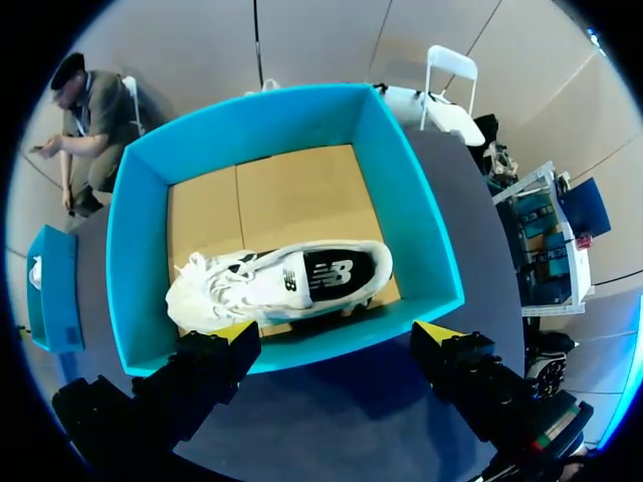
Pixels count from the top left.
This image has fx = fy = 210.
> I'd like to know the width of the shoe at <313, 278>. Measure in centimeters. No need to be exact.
~7 cm.
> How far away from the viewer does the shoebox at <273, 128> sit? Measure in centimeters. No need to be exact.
~27 cm.
